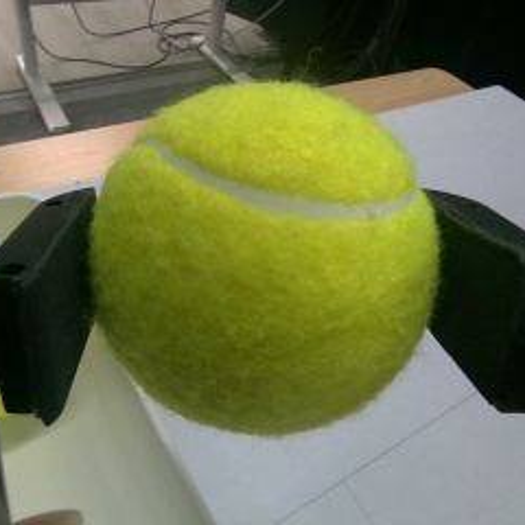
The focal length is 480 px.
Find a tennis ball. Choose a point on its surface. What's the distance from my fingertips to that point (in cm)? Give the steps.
Where the fingertips would meet: at (246, 242), depth: about 10.8 cm
Tennis ball: at (265, 235), depth: about 7.5 cm
Forward = object depth - fingertip depth = 7.5 - 10.8 = -3.3 cm
Right of the fingertips: about 0.2 cm
Down from the fingertips: about 0.0 cm
Total distance = sqrt(forward^2 + right^2 + down^2) = sqrt((-3.3)^2 + 0.2^2 + 0.0^2) = 3.3 cm
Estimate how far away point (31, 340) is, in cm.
7.7
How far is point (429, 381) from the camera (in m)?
0.318
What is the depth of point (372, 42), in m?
1.575
